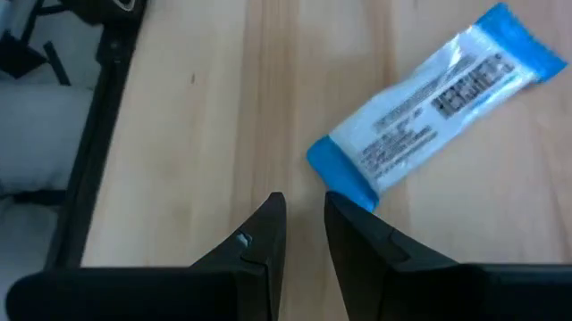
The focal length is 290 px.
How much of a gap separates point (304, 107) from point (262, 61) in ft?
0.113

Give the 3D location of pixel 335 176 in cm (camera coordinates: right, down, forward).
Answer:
(1.9, 0.7, 11.2)

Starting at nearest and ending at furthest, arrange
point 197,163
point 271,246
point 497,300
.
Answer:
point 497,300
point 271,246
point 197,163

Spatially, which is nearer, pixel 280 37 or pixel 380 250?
pixel 380 250

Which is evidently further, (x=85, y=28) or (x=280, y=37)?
(x=85, y=28)

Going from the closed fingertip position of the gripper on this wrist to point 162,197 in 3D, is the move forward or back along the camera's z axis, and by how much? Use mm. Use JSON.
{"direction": "forward", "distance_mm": 23}

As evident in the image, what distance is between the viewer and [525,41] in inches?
4.23

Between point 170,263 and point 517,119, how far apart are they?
146 mm

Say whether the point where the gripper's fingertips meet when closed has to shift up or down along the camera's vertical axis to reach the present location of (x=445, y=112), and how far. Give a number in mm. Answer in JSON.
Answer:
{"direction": "up", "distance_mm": 35}

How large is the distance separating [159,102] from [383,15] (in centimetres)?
11.8

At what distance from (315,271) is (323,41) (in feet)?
0.335

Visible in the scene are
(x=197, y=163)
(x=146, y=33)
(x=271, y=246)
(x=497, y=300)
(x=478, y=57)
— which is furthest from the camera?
(x=146, y=33)

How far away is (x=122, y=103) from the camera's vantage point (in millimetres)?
156

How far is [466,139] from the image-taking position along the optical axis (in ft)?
0.354

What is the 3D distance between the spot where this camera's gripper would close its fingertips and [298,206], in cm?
0.8

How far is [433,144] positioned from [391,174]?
1.9 cm

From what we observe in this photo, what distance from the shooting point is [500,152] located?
0.104 m

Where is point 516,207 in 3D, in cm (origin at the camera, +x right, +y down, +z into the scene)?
(7.8, 1.7, 9.7)

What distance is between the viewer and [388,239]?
70 mm

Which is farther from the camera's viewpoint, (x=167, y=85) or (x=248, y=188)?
(x=167, y=85)

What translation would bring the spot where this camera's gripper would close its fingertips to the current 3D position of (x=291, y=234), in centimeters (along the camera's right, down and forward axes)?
(-0.8, 1.1, 0.3)

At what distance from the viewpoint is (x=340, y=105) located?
0.125m

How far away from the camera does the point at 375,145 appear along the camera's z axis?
0.108 metres

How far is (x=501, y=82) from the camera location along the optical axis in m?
0.103

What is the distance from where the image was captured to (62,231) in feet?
0.447

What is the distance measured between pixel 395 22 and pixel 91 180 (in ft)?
0.538

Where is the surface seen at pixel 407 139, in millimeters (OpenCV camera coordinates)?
(45, -7, 107)
